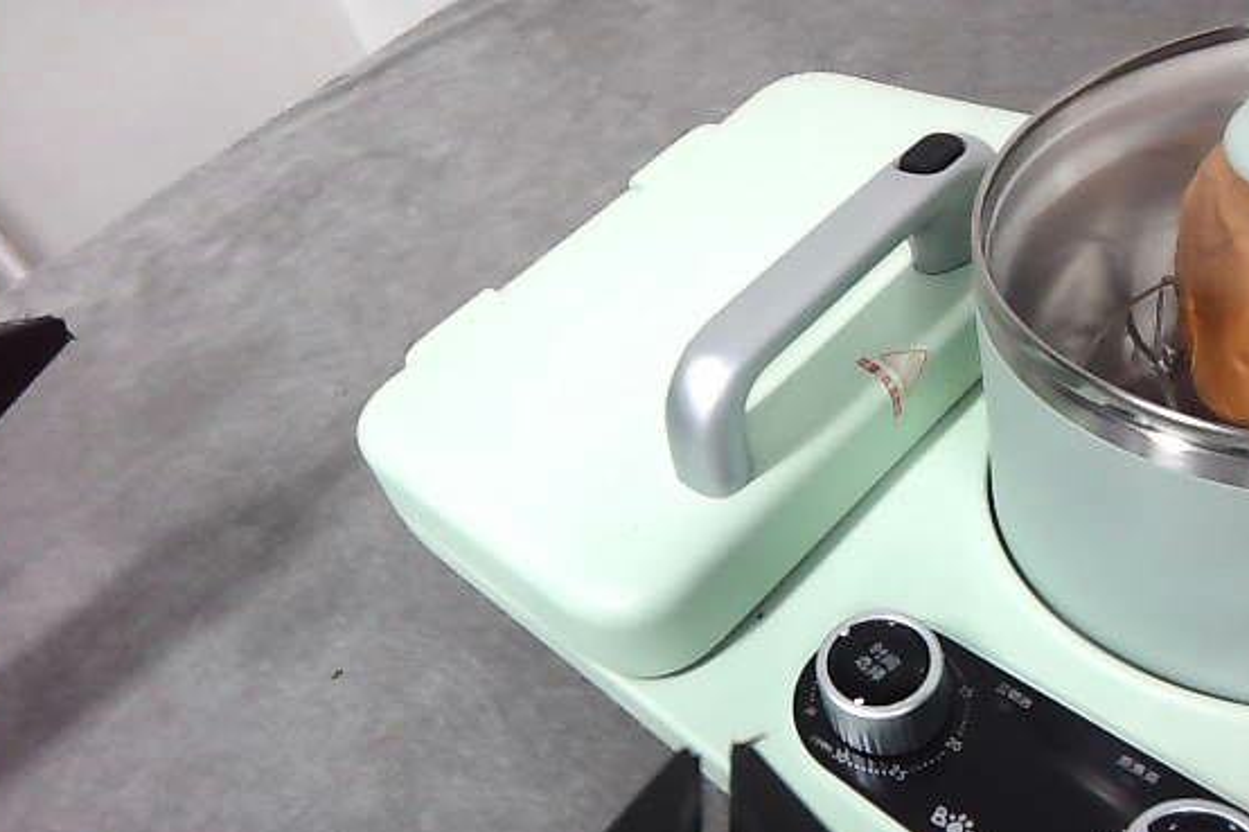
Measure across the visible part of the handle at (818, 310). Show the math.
Physical size ≈ 13.5 cm
Endpoints: (672, 456), (985, 144)
Apparent size = √((985 - 672)² + (456 - 144)²) = 442 px
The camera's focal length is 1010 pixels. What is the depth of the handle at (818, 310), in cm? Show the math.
Distance = focal length · physical size / apparent size = 1010 · 13.5 / 442 = 30.8 cm
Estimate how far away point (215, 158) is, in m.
0.767
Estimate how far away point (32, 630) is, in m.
0.472
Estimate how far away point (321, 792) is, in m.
0.373
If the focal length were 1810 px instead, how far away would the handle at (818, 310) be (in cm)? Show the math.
Distance = focal length · physical size / apparent size = 1810 · 13.5 / 442 = 55.3 cm
